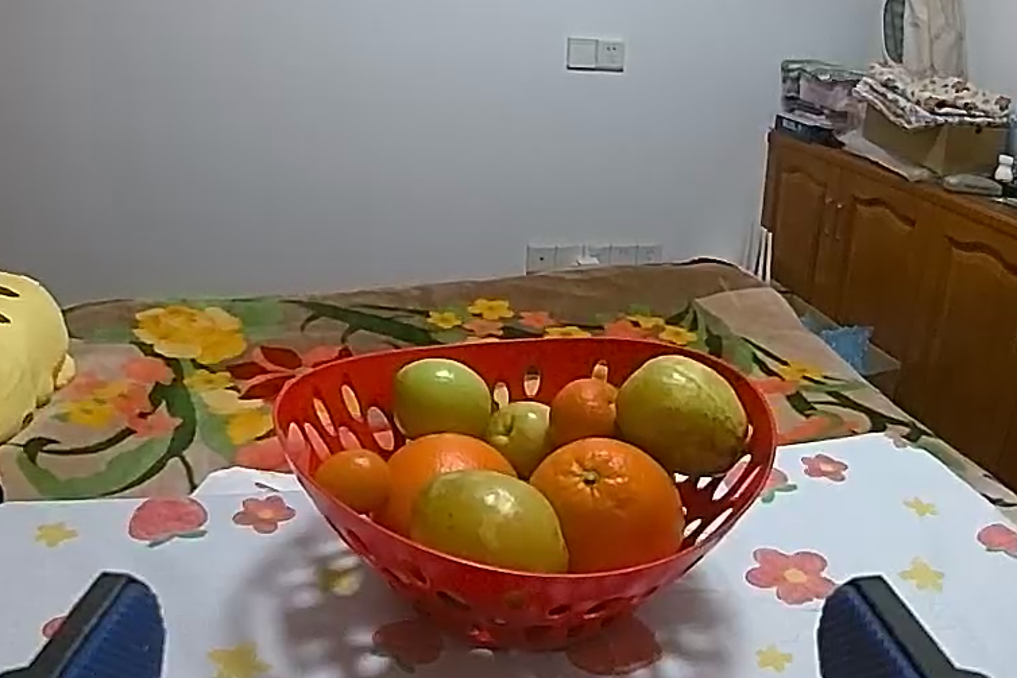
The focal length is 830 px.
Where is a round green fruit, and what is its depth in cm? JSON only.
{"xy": [441, 398], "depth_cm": 45.5}
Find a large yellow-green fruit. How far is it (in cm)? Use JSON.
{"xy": [681, 414], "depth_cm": 39.2}
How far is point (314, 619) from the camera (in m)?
0.399
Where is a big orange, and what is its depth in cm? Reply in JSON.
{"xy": [610, 504], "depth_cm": 36.2}
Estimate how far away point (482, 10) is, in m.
2.112
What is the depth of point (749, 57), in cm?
232.5
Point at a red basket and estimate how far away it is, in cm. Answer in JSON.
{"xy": [528, 599], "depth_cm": 32.1}
